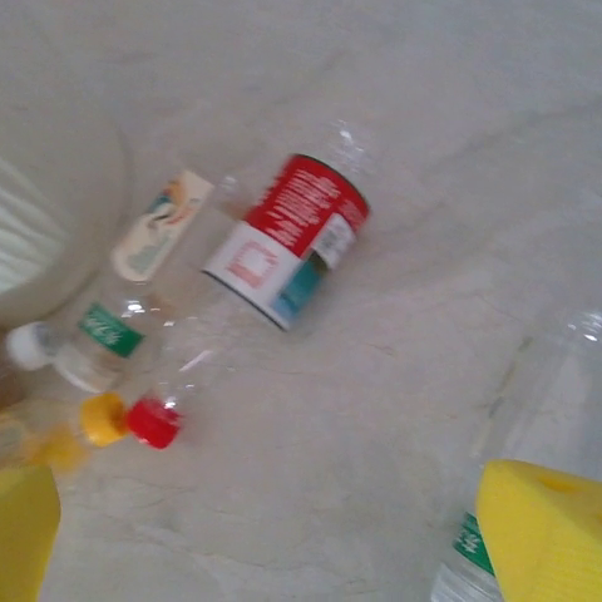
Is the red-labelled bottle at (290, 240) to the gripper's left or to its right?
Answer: Right, as far as I can tell.
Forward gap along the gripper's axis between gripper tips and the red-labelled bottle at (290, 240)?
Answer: Approx. 19.4 centimetres.
